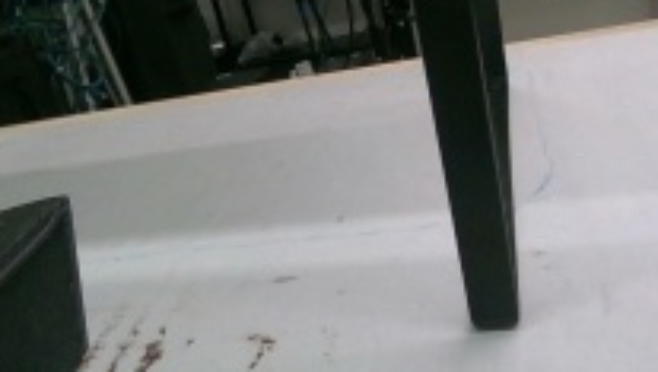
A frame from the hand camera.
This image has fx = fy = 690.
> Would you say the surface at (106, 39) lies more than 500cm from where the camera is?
no
